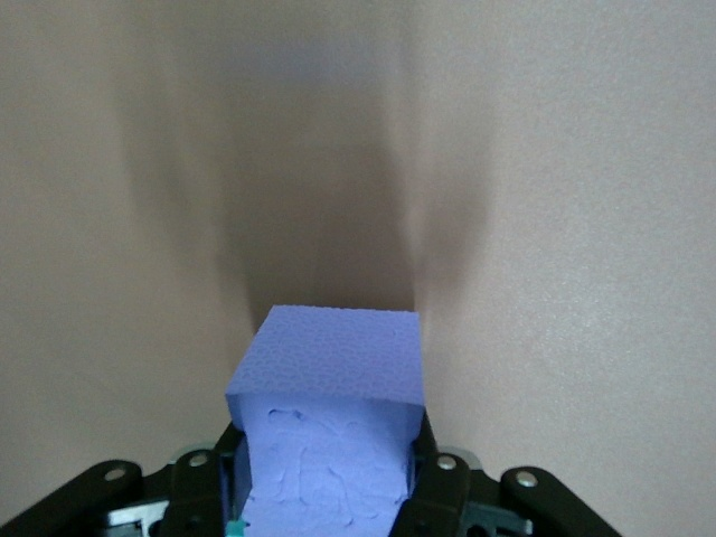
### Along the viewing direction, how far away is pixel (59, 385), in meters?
about 0.236 meters

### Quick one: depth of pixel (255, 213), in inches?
about 7.1 inches

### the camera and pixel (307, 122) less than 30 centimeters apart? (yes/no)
yes

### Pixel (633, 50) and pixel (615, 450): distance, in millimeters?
about 153 millimeters

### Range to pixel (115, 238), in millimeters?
about 198 millimeters

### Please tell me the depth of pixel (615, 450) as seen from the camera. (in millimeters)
about 181 millimeters

